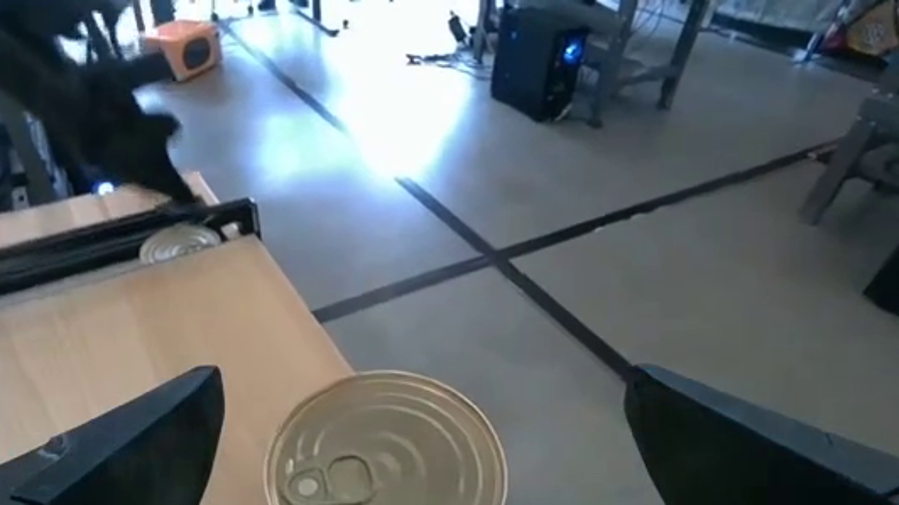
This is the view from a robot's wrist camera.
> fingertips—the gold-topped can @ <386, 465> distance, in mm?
The fingertips are 105 mm from the gold-topped can @ <386, 465>.
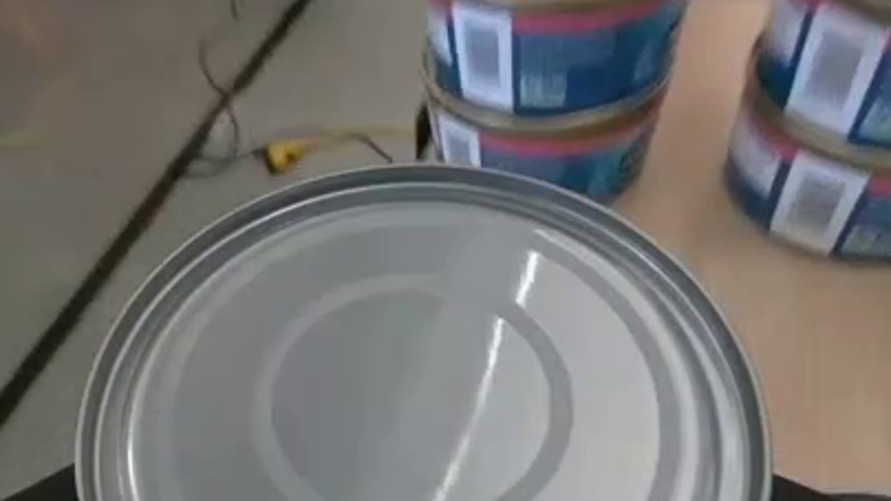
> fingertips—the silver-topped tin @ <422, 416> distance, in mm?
The fingertips are 21 mm from the silver-topped tin @ <422, 416>.
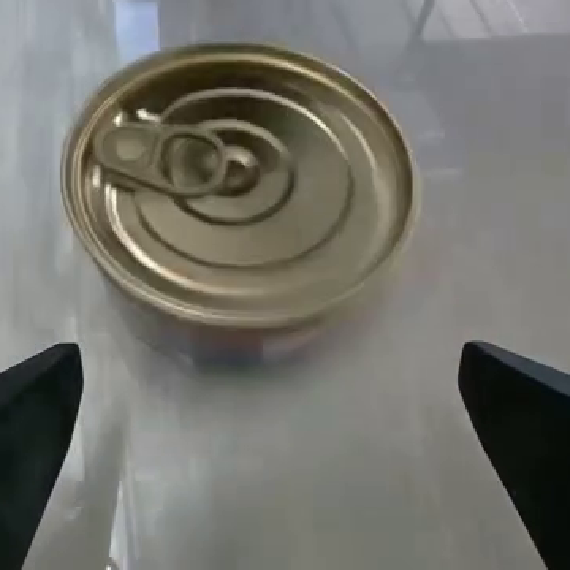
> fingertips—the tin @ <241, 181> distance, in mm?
The fingertips are 50 mm from the tin @ <241, 181>.
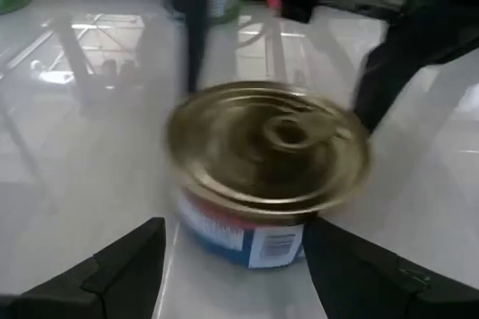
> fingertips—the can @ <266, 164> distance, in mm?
The fingertips are 28 mm from the can @ <266, 164>.
